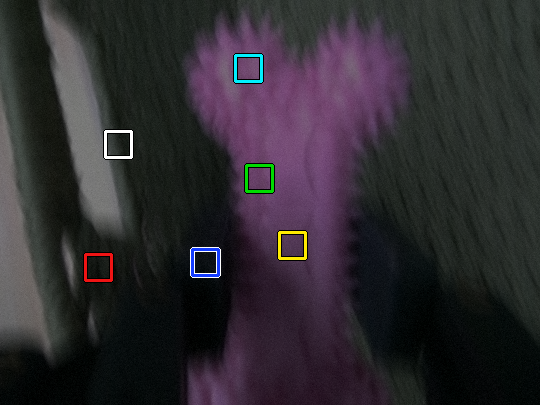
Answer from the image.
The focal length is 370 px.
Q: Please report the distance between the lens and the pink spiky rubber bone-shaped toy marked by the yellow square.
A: 74 millimeters
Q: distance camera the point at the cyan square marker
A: 76 millimeters
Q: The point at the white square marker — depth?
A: 134 millimeters
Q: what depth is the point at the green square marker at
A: 75 millimeters
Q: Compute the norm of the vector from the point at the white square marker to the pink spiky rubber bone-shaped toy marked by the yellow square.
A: 91 millimeters
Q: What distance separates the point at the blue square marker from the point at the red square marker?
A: 43 millimeters
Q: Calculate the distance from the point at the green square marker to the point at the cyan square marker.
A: 23 millimeters
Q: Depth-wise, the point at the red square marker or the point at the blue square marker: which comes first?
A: The point at the blue square marker
